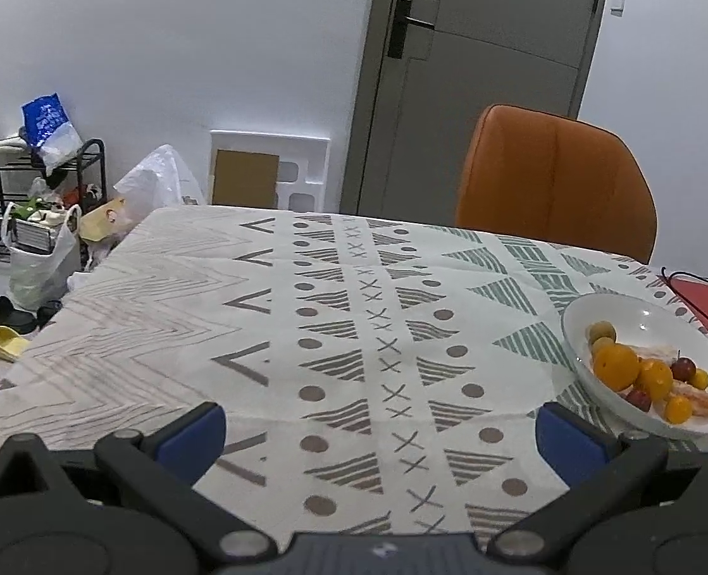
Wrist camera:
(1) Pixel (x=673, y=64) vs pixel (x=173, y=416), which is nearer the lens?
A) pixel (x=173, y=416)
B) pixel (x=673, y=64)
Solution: A
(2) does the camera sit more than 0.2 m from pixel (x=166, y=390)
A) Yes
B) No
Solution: A
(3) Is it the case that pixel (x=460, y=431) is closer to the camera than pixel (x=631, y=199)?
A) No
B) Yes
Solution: B
